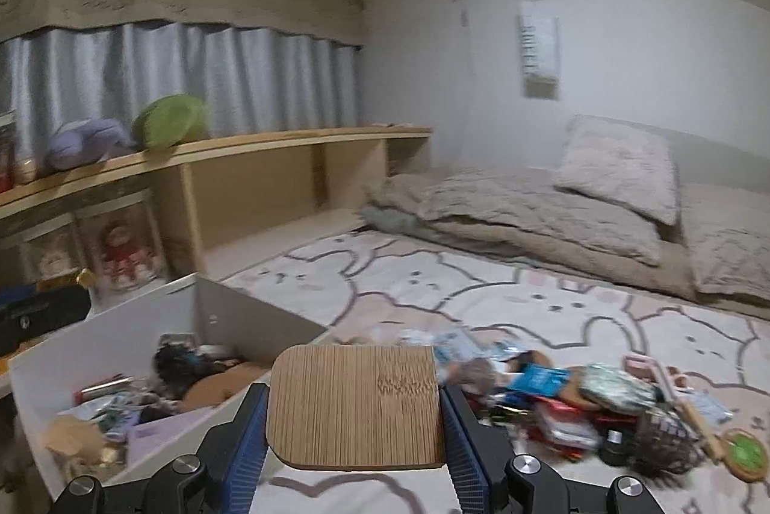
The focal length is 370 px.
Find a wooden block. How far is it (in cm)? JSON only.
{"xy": [344, 407], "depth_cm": 11.0}
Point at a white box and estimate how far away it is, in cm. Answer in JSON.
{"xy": [113, 341], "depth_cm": 41.0}
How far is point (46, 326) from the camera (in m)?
0.116
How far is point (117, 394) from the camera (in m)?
0.382
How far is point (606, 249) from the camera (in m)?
0.742
